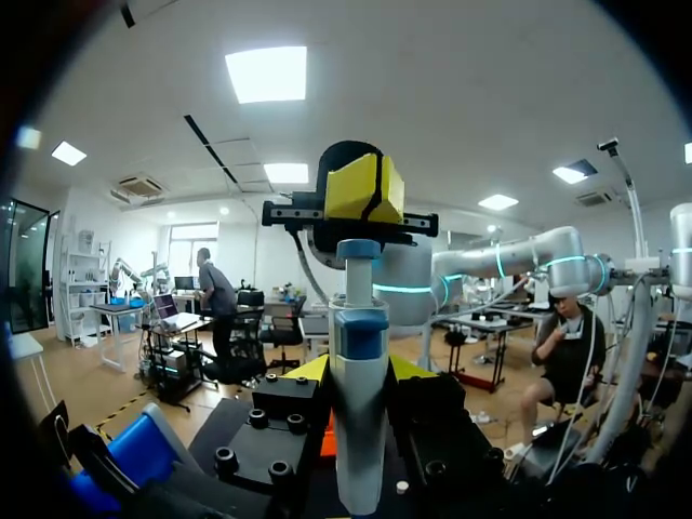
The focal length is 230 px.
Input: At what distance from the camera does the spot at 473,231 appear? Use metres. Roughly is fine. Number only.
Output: 5.93
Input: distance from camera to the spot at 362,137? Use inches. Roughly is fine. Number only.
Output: 85
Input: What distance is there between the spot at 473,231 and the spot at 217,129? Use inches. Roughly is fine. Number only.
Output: 251
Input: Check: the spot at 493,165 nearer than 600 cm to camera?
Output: yes
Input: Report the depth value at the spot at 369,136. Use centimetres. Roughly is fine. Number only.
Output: 213
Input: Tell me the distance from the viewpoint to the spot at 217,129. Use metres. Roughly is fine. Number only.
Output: 1.67
